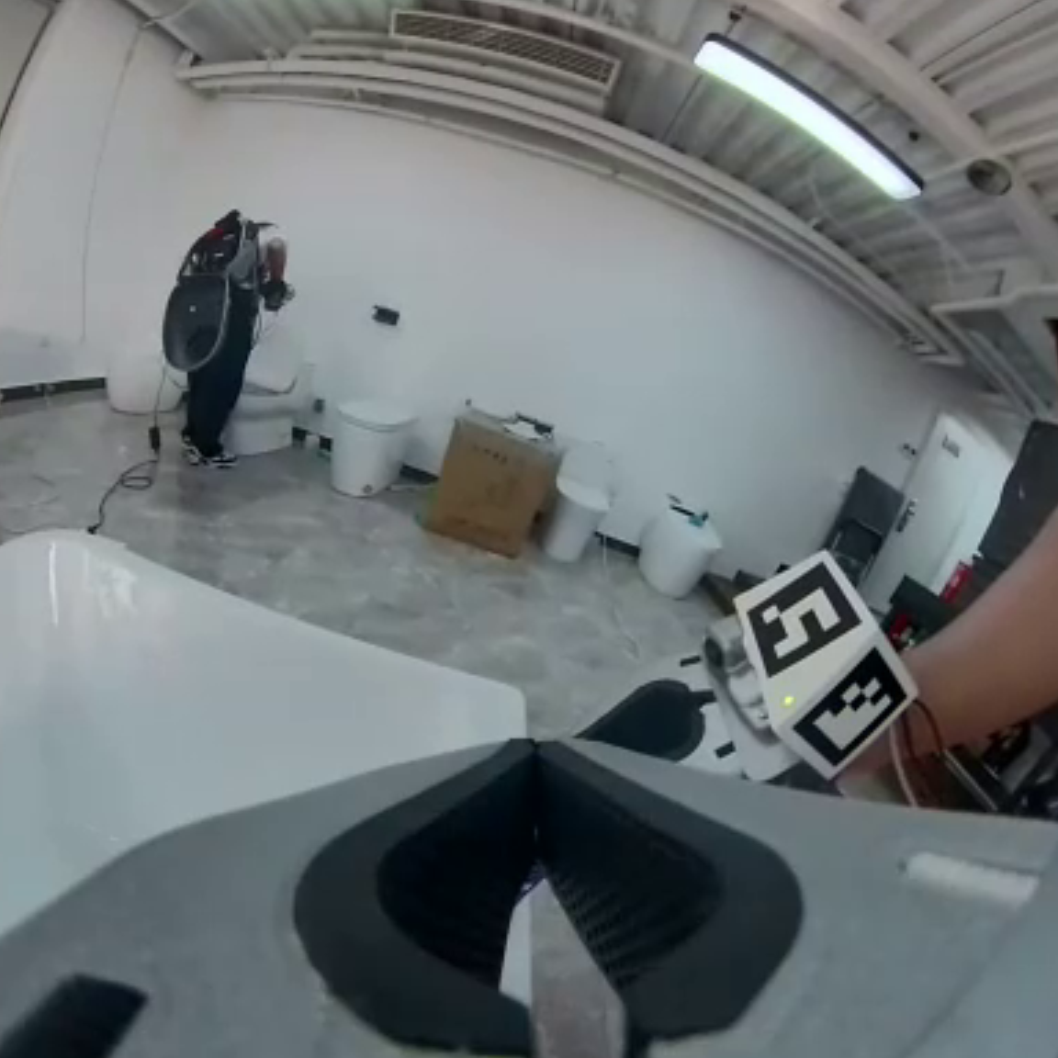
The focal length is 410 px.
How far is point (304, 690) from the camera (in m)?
0.461
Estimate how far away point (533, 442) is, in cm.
232.3
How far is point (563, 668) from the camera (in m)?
1.635
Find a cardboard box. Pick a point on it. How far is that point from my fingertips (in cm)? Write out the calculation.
Where the fingertips would meet: at (561, 733), depth ≈ 11.0 cm
Cardboard box: at (497, 478), depth ≈ 219.3 cm
Forward = object depth - fingertip depth = 219.3 - 11.0 = 208.3 cm
Right of the fingertips ≈ -19.7 cm
Down from the fingertips ≈ -39.5 cm
Total distance = √(forward² + right² + down²) = √(208.3² + (-19.7)² + (-39.5)²) = 212.9 cm
